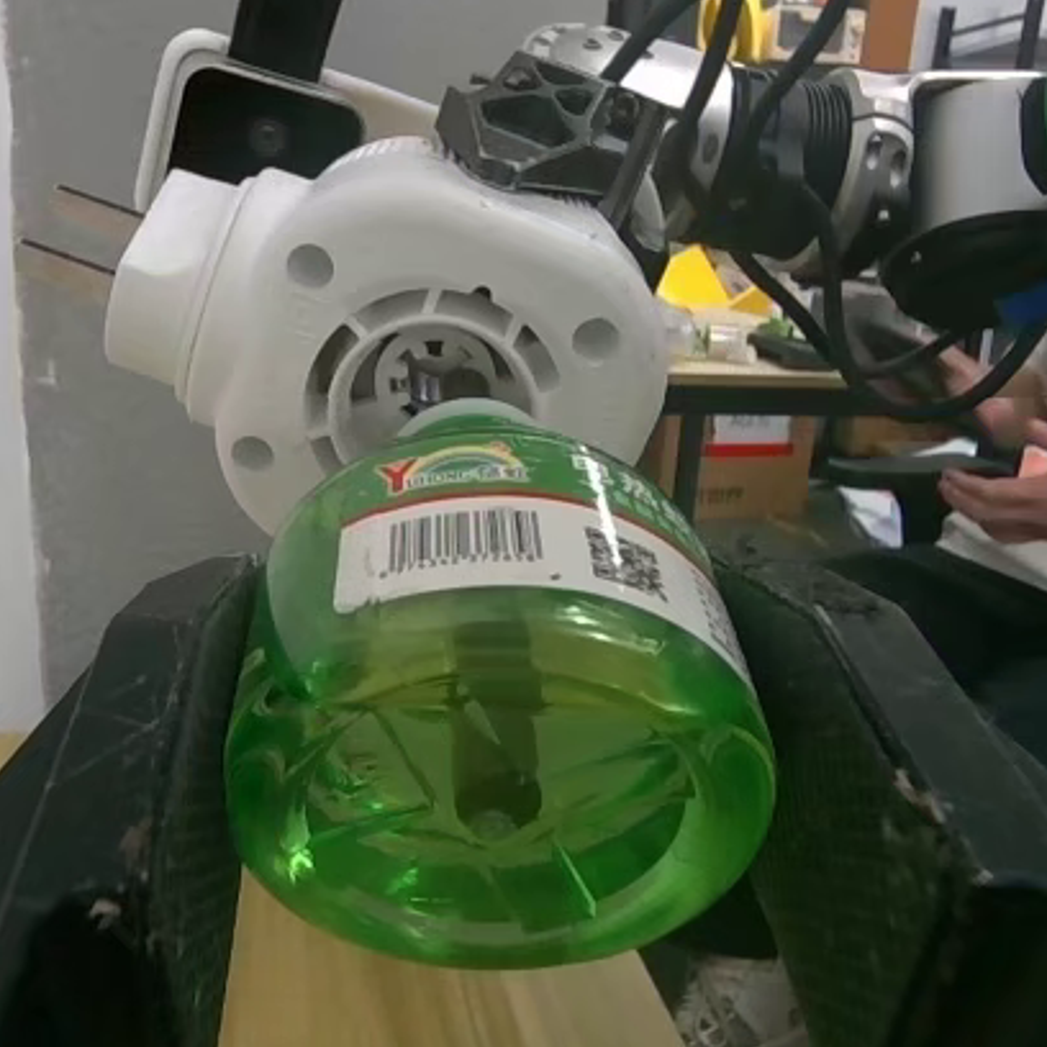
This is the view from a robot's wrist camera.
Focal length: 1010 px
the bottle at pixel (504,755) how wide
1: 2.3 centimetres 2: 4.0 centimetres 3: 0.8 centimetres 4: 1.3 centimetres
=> 2
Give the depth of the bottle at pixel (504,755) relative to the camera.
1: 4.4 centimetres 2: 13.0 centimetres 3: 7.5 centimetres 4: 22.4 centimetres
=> 3
